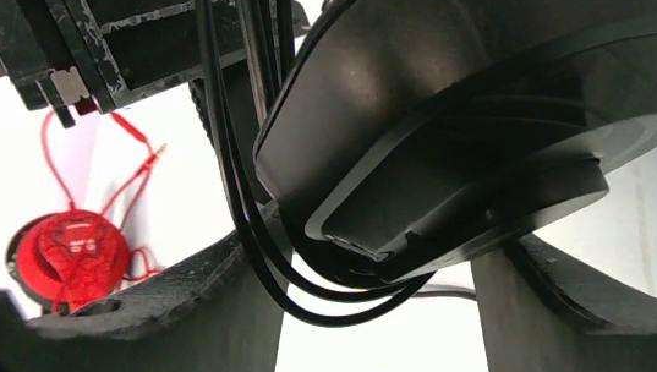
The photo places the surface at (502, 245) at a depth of 10.0 cm.
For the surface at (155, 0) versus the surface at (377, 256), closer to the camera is the surface at (377, 256).
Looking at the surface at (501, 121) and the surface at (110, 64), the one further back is the surface at (110, 64).
